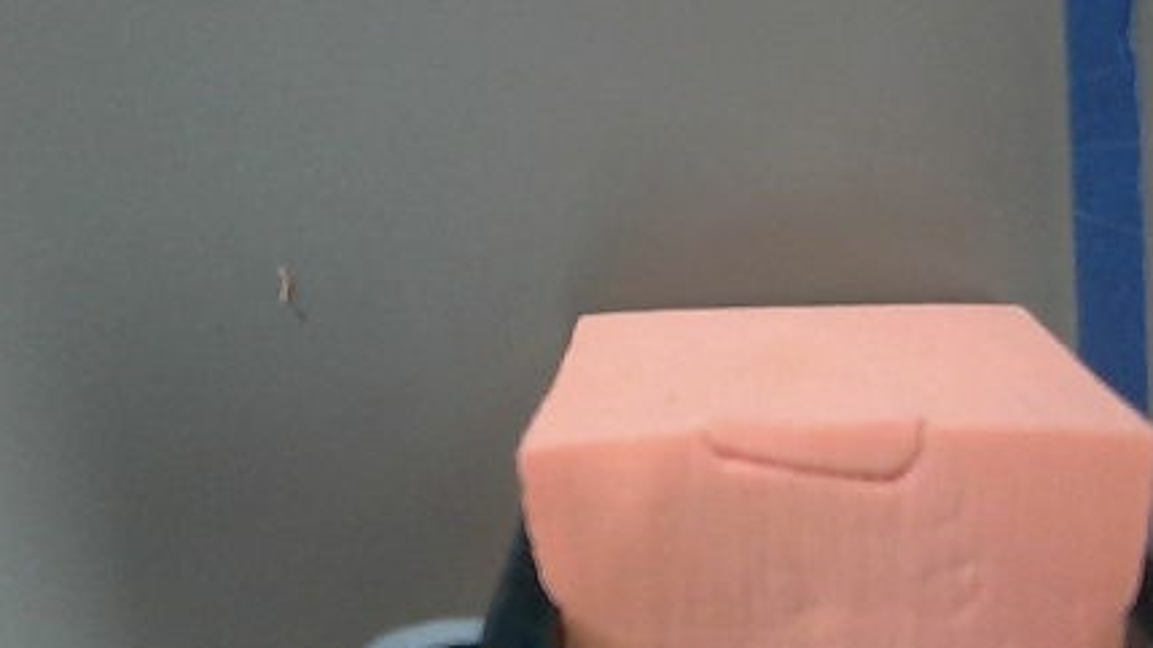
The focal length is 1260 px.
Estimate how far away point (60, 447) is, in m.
0.180
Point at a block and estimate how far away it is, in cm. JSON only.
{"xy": [842, 539], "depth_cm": 12.2}
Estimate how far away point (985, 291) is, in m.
0.177
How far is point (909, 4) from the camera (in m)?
0.170
